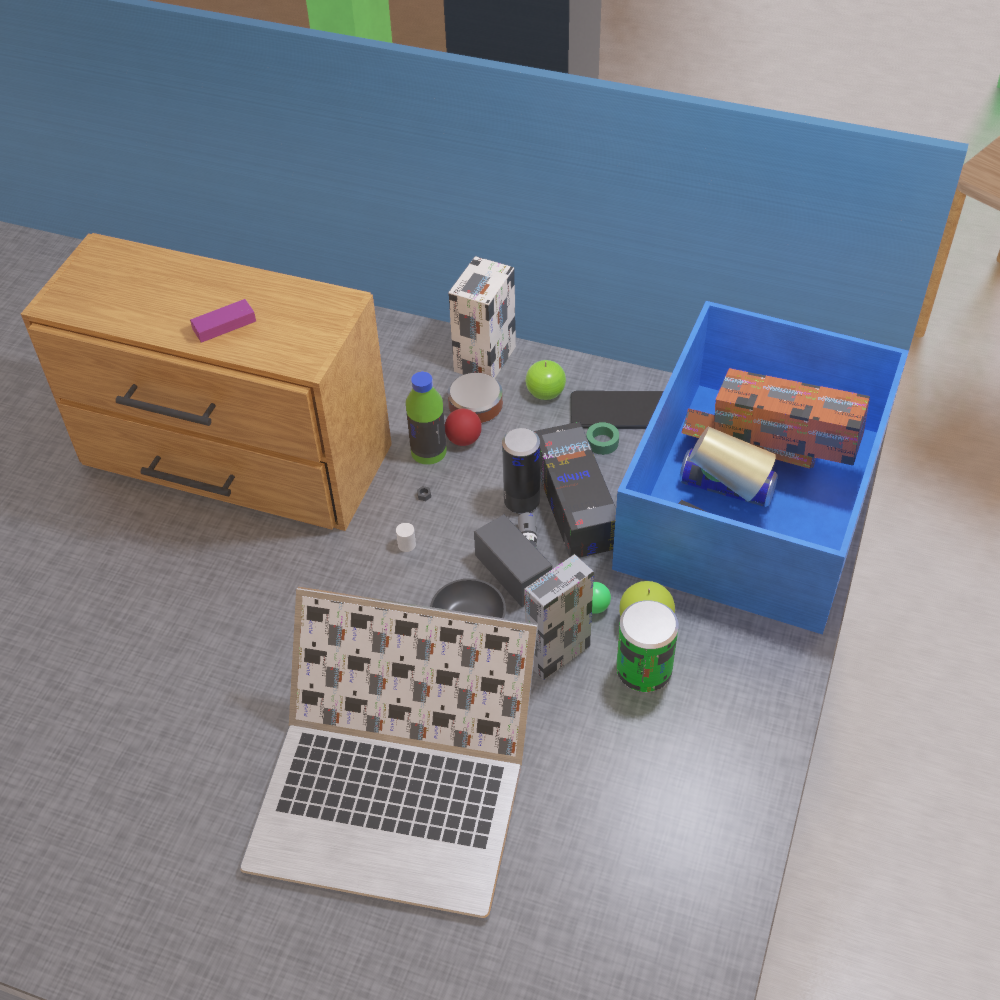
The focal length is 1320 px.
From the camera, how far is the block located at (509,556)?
That's 1.81 meters.
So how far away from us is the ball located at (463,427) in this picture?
Approximately 1.98 meters.
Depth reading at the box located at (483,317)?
Close to 2.00 meters.
